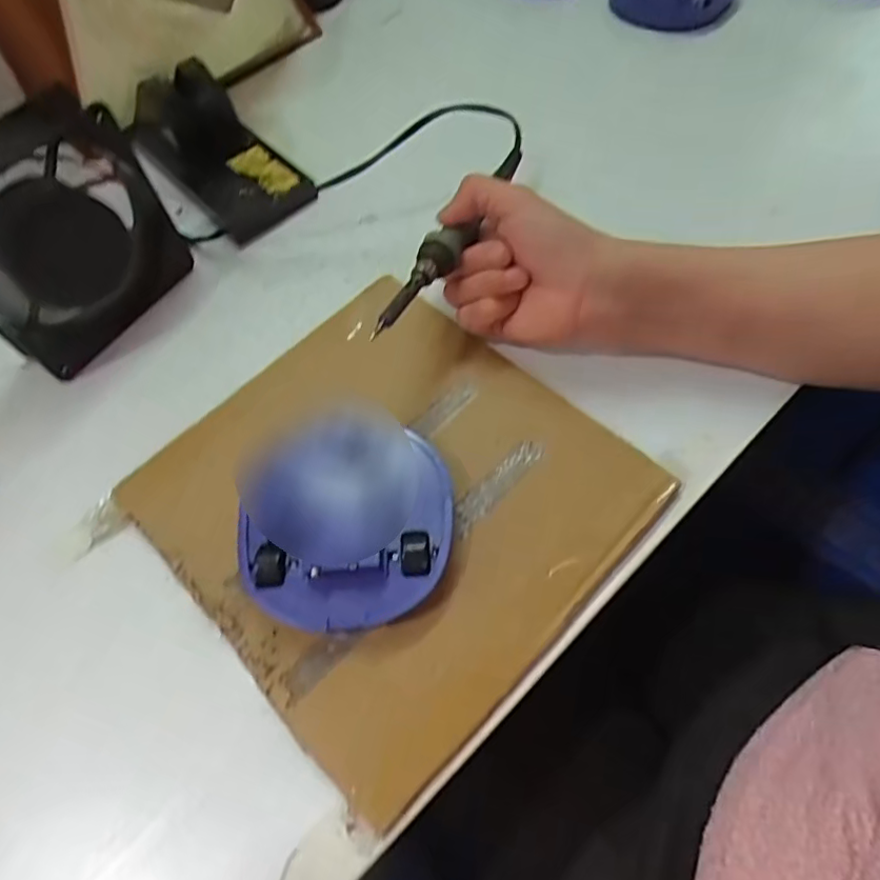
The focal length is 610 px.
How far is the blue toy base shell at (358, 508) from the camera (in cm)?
31.2
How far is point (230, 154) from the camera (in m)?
0.41
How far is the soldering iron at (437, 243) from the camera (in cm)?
36.6
